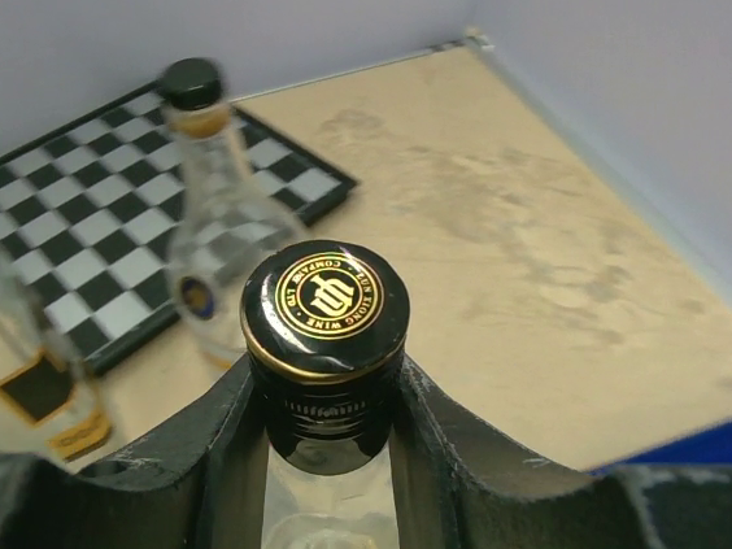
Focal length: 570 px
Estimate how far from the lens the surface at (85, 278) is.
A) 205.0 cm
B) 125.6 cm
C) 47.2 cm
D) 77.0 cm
C
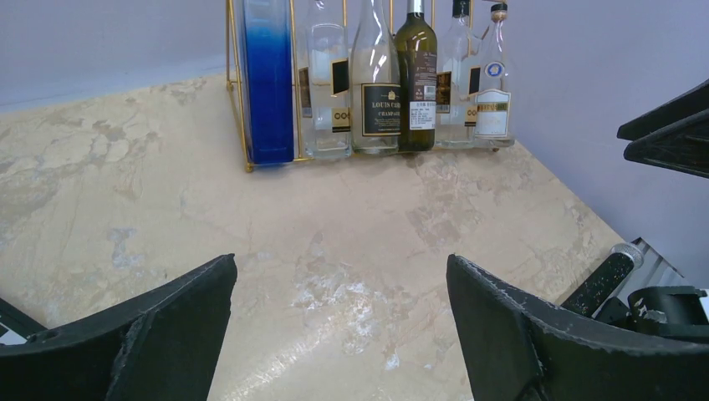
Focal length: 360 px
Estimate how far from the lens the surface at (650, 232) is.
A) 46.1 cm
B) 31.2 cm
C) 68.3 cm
C
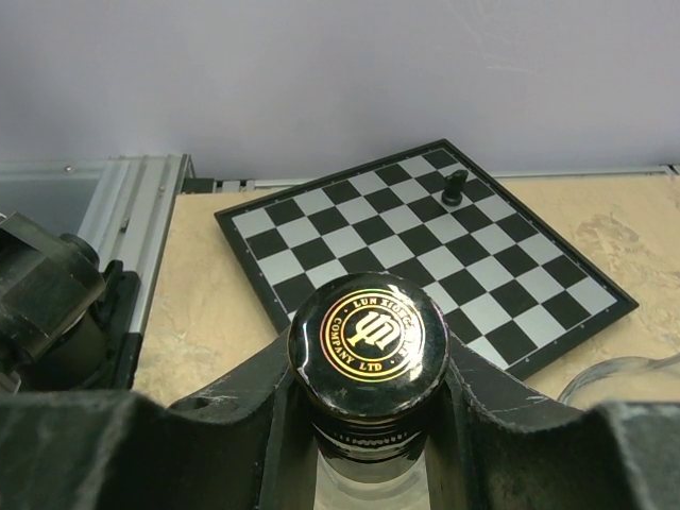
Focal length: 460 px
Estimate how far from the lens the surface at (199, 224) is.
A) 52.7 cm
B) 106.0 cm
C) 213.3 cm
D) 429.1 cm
A
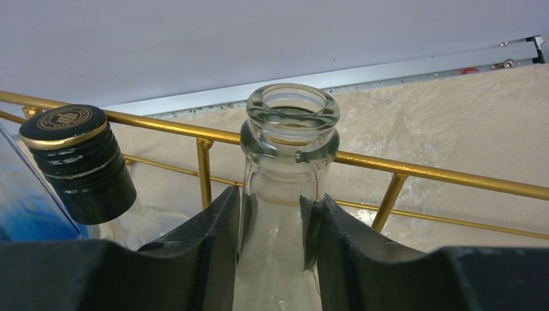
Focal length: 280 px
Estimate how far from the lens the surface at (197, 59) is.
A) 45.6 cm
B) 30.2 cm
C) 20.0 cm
B
